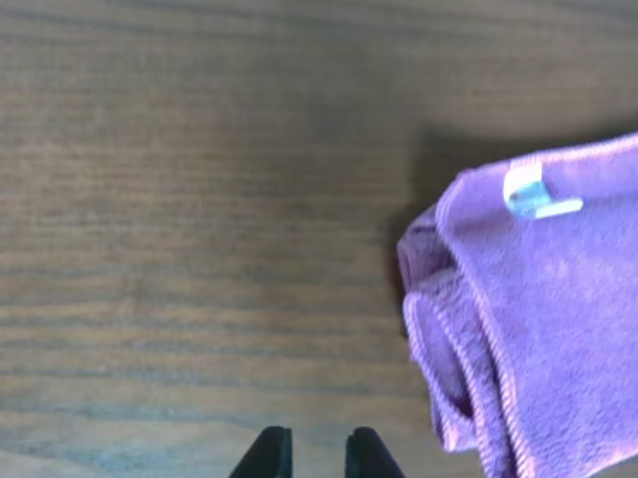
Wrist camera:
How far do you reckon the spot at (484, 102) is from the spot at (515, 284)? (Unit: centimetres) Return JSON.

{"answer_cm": 10.9}

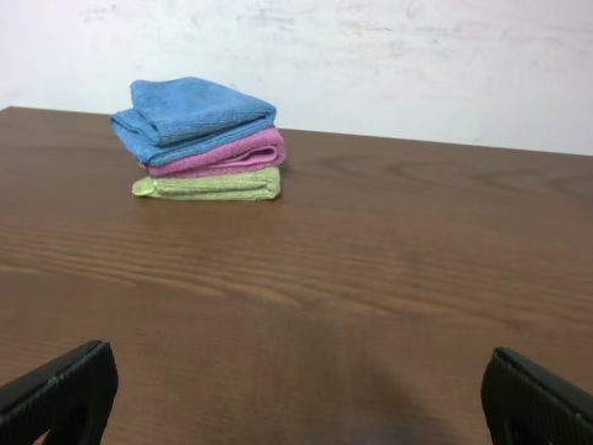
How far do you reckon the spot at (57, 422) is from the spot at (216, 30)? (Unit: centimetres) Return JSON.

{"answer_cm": 60.5}

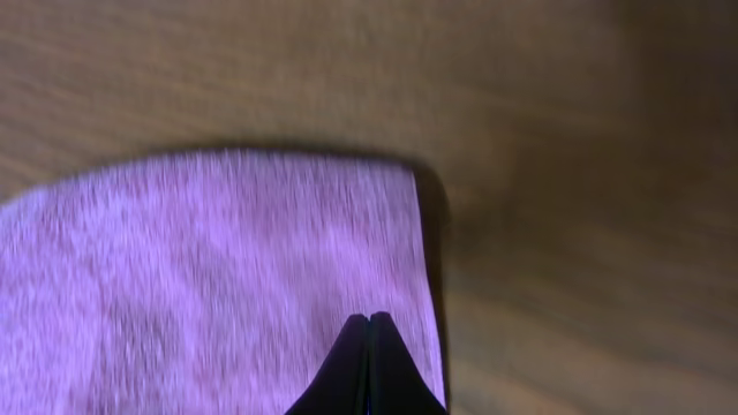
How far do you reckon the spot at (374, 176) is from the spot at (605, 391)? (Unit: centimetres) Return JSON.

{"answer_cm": 11.6}

